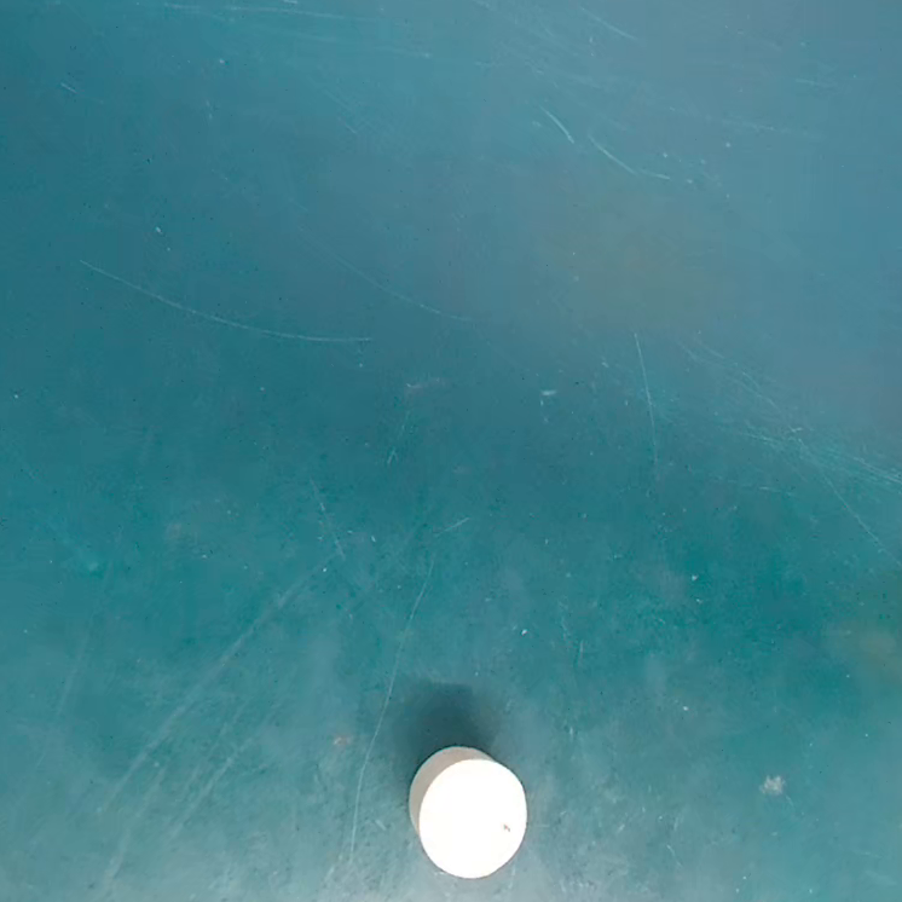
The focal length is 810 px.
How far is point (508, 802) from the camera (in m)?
0.228
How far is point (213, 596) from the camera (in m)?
0.238
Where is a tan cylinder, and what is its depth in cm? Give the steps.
Position in the image: (468, 814)
Edge pixels: (414, 779), (517, 848)
Size in the image = √((517 − 414)² + (848 − 779)²) = 124 px
True size ≈ 3.4 cm
Distance = focal length × true size ÷ size in the image = 810 × 3.4 ÷ 124 = 22.2 cm
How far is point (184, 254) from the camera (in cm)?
24.7
